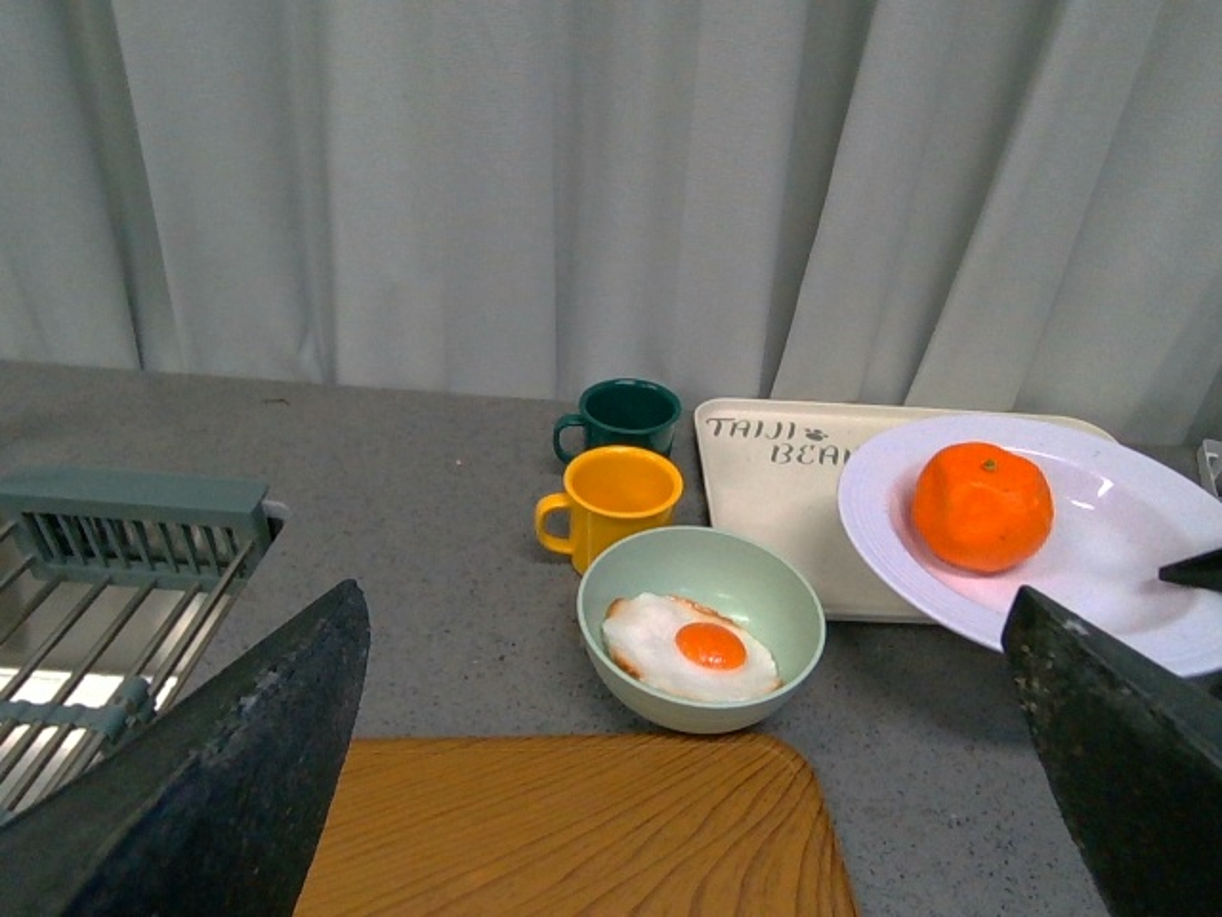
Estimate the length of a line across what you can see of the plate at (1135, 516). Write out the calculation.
Real span ≈ 19.7 cm
Opposite edges: (841, 511), (1185, 557)
Span in the image = √((1185 − 841)² + (557 − 511)²) = 347 px
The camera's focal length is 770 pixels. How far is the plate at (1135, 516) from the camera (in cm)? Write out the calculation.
Depth = focal length × real span / span in the image = 770 × 19.7 / 347 = 43.7 cm
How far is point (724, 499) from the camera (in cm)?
59.2
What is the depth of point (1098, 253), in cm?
61.6
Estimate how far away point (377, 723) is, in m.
0.407
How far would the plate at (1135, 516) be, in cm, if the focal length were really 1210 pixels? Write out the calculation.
Depth = focal length × real span / span in the image = 1210 × 19.7 / 347 = 68.7 cm
